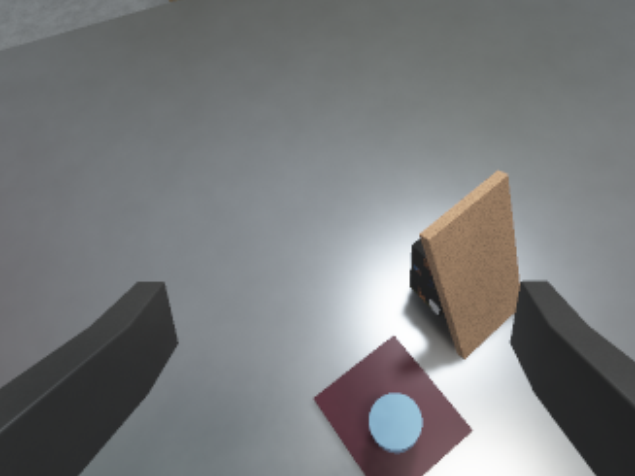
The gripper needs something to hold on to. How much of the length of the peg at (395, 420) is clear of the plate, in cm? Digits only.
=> 5.3
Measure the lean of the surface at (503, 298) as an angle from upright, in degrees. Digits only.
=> 22
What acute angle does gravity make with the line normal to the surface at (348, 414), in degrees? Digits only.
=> 0
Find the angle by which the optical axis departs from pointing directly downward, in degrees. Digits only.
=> 31
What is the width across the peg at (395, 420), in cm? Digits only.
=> 4.6
